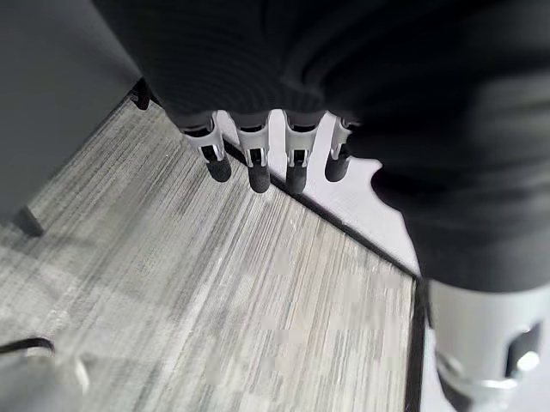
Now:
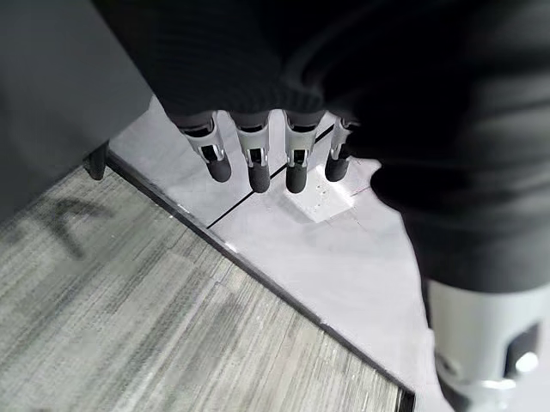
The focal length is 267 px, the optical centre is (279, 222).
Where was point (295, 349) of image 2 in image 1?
[324, 247]
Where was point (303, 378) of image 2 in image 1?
[335, 269]
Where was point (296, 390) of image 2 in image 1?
[331, 277]
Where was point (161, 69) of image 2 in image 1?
on the gripper
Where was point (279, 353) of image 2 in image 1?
[312, 249]
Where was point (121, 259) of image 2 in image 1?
[176, 173]
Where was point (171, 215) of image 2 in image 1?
hidden
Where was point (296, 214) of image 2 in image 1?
hidden
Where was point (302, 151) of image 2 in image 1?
on the gripper
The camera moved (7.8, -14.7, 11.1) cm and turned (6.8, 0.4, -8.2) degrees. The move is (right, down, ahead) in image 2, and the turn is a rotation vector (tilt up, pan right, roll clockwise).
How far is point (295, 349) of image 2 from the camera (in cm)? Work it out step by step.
Match in image 1: (324, 247)
Lens distortion: small
With the camera's turn undone = (324, 247) rotated by (-6.8, -0.4, 8.2) degrees = (317, 286)
Disparity in y = 286 - 349 = -63 px
Pixels from centre = 286 - 222 = 64 px
Depth = (focal length * move down - pixels from centre * move ahead) / disparity = (267 * (-14.7) - 64 * 11.1) / (-63) = (-3924.9 - 710.4) / (-63) = -4635.3 / (-63) = 73.6 cm
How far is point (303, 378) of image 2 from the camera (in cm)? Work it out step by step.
Match in image 1: (335, 269)
Lens distortion: small
With the camera's turn undone = (335, 269) rotated by (-6.8, -0.4, 8.2) degrees = (325, 310)
Disparity in y = 310 - 378 = -68 px
Pixels from centre = 310 - 222 = 88 px
Depth = (focal length * move down - pixels from centre * move ahead) / disparity = (267 * (-14.7) - 88 * 11.1) / (-68) = (-3924.9 - 976.8) / (-68) = -4901.7 / (-68) = 72.1 cm
